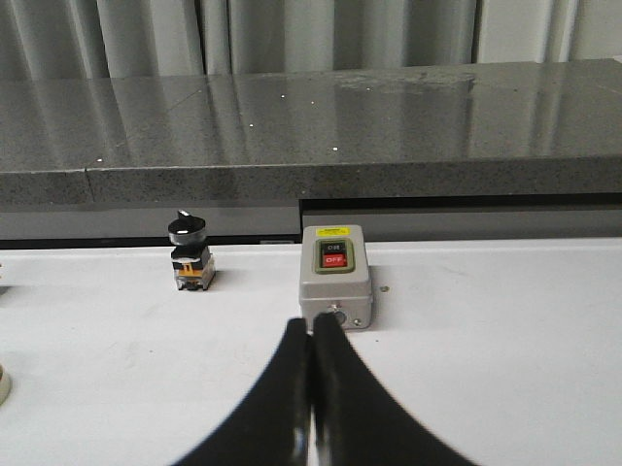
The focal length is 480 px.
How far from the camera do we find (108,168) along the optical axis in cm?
50.8

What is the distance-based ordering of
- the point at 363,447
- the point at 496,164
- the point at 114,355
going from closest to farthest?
the point at 363,447 < the point at 114,355 < the point at 496,164

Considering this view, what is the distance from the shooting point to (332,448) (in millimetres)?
68

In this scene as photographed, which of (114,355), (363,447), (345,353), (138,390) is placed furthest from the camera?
(114,355)

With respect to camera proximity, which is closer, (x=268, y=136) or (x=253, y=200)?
(x=253, y=200)

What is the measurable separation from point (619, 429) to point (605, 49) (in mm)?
954

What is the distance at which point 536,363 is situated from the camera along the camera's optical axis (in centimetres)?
35.7

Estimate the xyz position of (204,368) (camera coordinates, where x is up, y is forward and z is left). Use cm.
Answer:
(-11.3, 37.0, 7.9)

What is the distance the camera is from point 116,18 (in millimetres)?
1025

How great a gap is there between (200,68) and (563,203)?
816 millimetres

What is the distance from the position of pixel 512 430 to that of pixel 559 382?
0.060m

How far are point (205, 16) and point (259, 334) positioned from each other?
81.7 cm

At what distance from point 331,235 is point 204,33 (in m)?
0.757

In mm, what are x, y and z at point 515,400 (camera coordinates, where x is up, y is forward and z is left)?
(-121, 327, -140)

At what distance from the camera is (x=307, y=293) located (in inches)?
15.07

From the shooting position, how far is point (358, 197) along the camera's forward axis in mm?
530

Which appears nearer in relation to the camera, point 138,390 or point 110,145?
point 138,390

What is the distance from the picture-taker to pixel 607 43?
0.997 metres

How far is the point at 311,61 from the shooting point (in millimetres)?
1069

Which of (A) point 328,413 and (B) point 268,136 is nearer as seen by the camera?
(A) point 328,413

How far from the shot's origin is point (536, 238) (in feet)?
1.736

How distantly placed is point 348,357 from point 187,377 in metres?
0.303

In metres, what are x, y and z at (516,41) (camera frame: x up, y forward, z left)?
(0.376, 1.005, -0.434)
